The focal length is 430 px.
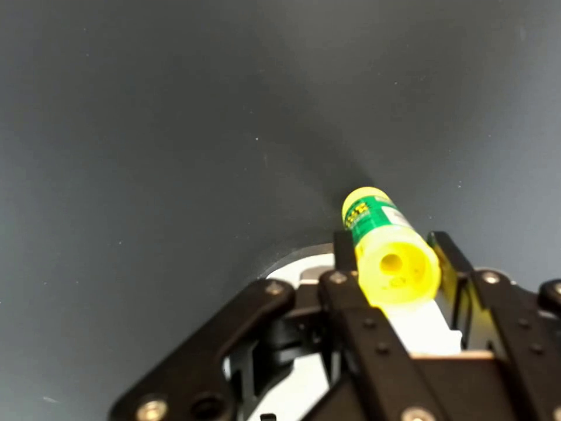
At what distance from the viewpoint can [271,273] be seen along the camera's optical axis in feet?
0.901

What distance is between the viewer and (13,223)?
31.3 cm

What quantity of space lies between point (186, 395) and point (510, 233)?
24.2 centimetres

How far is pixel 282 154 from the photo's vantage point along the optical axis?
27.0 centimetres

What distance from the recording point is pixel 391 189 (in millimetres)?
266

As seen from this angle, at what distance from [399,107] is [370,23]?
50 mm

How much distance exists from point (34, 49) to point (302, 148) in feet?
0.571

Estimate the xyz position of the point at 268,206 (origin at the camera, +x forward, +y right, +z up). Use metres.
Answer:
(0.281, -0.007, 0.003)

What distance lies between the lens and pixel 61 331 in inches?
13.16

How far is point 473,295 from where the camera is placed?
11.9cm

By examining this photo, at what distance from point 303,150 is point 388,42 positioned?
0.080 meters

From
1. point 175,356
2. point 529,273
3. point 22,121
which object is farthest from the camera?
point 22,121

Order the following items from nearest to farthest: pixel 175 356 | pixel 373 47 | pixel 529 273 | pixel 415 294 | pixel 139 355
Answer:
pixel 175 356 → pixel 415 294 → pixel 373 47 → pixel 529 273 → pixel 139 355

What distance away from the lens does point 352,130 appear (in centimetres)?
25.9

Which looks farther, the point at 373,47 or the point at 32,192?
the point at 32,192

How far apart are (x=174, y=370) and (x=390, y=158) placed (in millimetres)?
202

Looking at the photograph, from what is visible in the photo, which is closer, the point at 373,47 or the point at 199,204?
the point at 373,47

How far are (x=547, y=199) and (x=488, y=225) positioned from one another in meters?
0.038

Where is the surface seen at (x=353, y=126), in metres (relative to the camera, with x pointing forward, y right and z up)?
(0.258, 0.044, 0.051)

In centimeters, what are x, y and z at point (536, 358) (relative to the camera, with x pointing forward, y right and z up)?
(8.2, 5.2, -3.0)

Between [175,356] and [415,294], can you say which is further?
[415,294]

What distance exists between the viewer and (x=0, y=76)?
0.284 m

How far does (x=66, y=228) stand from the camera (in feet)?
1.010
